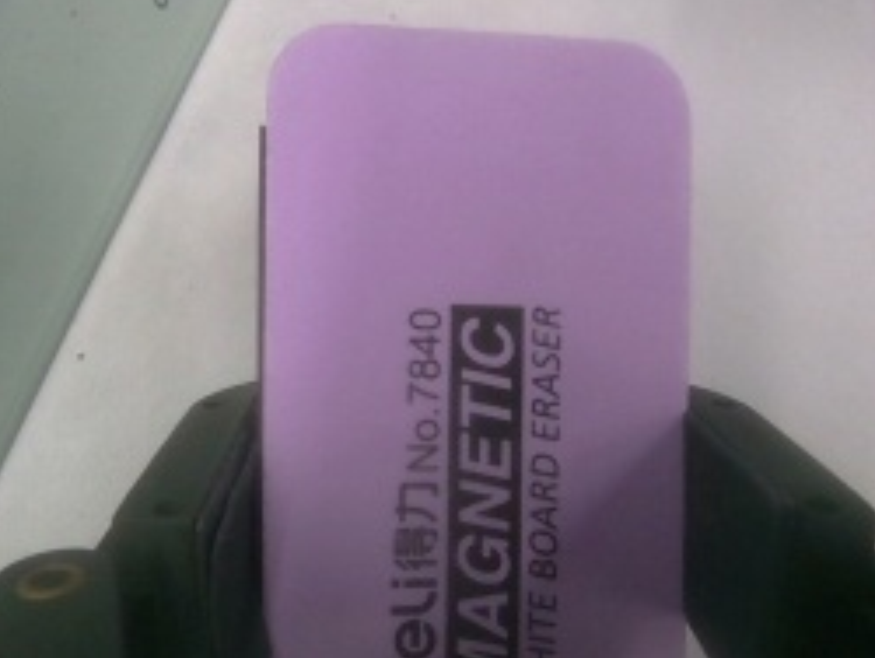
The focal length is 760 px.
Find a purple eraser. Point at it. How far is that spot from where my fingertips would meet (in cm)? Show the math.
Where the fingertips would meet: at (453, 442), depth ≈ 11.4 cm
Purple eraser: at (477, 155), depth ≈ 8.4 cm
Forward = object depth − fingertip depth = 8.4 − 11.4 = -3.0 cm
Right of the fingertips ≈ 0.0 cm
Down from the fingertips ≈ -3.4 cm
Total distance = √(forward² + right² + down²) = √((-3.0)² + 0.0² + (-3.4)²) = 4.5 cm
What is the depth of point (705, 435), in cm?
8.3
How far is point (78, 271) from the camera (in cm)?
13.0
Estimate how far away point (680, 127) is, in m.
0.086
